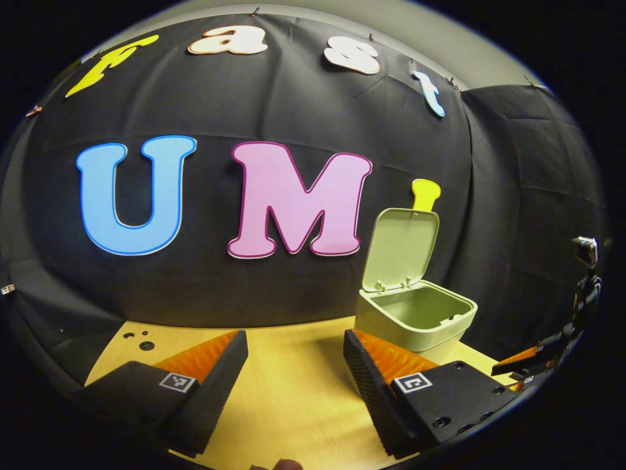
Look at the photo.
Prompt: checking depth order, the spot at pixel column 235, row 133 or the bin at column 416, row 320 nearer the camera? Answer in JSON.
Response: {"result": "spot at pixel column 235, row 133"}

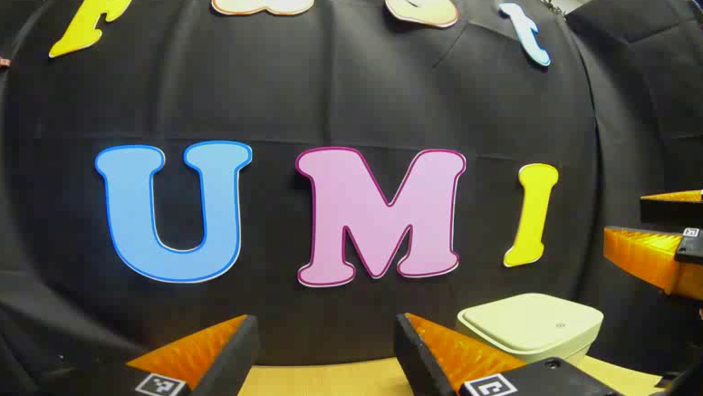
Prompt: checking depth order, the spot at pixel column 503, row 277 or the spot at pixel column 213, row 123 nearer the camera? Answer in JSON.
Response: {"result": "spot at pixel column 213, row 123"}

